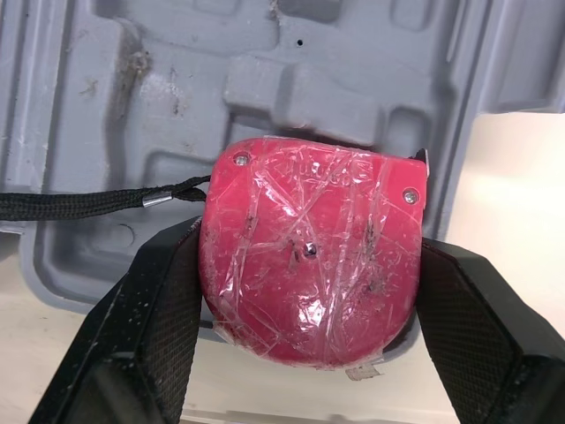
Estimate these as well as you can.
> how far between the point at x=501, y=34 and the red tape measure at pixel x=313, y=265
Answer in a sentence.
The distance of the point at x=501, y=34 from the red tape measure at pixel x=313, y=265 is about 8.4 cm.
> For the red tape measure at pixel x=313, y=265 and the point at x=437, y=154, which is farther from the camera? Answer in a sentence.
Depth comparison of the red tape measure at pixel x=313, y=265 and the point at x=437, y=154: the farther is the point at x=437, y=154.
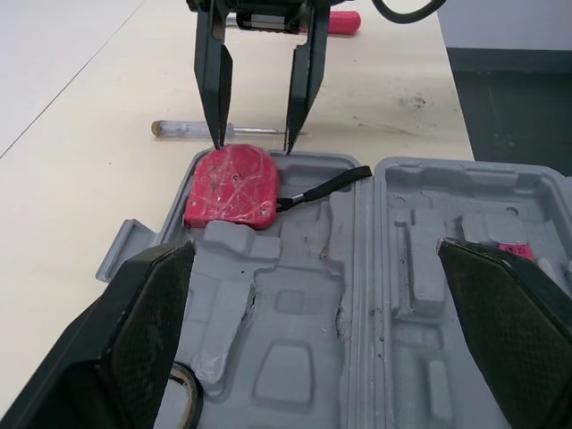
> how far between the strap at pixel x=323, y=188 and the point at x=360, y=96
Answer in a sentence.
The distance of the strap at pixel x=323, y=188 from the point at x=360, y=96 is about 12.9 cm.
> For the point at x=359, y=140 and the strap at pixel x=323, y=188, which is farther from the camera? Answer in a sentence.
Depth comparison of the point at x=359, y=140 and the strap at pixel x=323, y=188: the farther is the point at x=359, y=140.
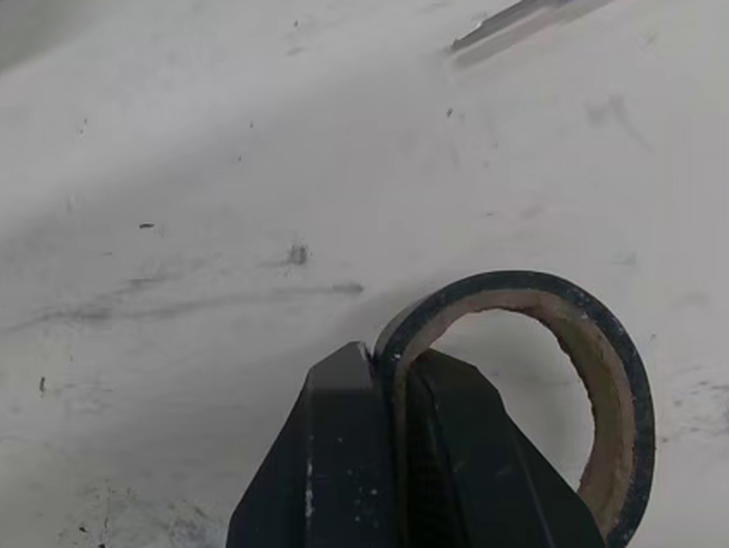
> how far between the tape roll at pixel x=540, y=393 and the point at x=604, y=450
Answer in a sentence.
The distance of the tape roll at pixel x=540, y=393 from the point at x=604, y=450 is about 1.3 cm.
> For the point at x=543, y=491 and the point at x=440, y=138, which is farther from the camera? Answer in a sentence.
Depth comparison of the point at x=543, y=491 and the point at x=440, y=138: the farther is the point at x=440, y=138.
